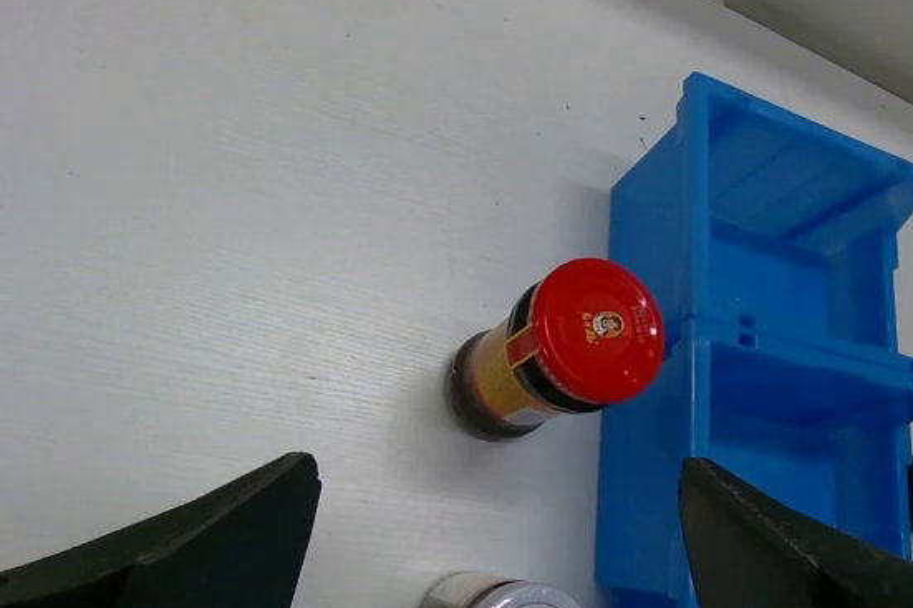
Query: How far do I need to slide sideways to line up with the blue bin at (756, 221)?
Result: Right by 18.7 cm
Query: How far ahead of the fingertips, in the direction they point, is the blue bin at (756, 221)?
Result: 34.2 cm
